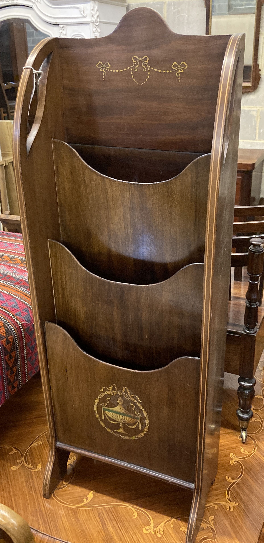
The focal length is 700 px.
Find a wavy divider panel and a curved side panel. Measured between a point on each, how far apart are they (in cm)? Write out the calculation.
Wavy divider panel: pixel (126, 409), depth ≈ 149.3 cm
Curved side panel: pixel (39, 204), depth ≈ 140.8 cm
Gap across the image ≈ 46.4 cm
Depth gap = 149.3 − 140.8 = 8.5 cm
Straight-line distance = √(gap across the image² + depth gap²) = √(46.4² + 8.5²) = 47.2 cm
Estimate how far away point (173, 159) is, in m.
1.366
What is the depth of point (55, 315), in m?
1.537
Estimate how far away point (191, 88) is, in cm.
128.2
